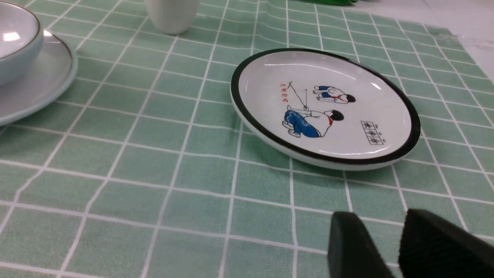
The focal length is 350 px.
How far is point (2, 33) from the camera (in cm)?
31.1
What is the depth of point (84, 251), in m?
0.220
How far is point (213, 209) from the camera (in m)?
0.258
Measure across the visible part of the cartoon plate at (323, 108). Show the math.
Real span ≈ 18.5 cm
Edges: (231, 80), (418, 139)
Span in the image = sqrt((418 - 231)^2 + (139 - 80)^2) = 196 px
